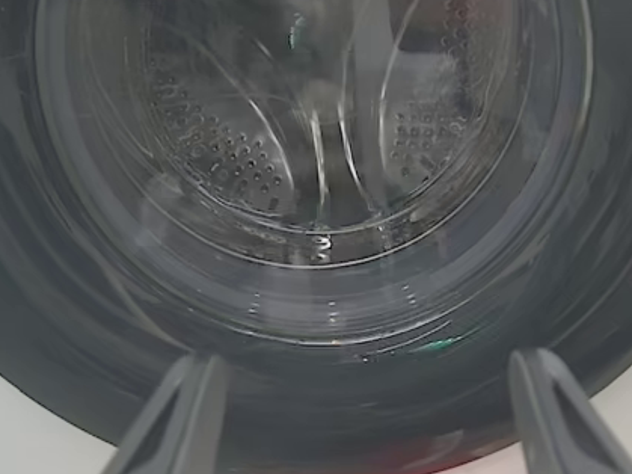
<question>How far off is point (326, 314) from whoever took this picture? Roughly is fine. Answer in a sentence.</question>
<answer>The depth is 0.45 meters.</answer>
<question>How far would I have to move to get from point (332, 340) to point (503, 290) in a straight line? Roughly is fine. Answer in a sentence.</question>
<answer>It's about 0.11 meters.</answer>
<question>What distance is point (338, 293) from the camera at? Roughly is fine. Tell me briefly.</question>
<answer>Somewhere near 0.46 meters.</answer>
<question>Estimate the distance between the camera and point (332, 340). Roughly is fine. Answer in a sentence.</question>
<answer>Point (332, 340) sits about 0.45 meters away.</answer>
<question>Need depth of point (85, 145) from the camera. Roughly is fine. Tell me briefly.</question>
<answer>Looks like 0.43 meters.</answer>
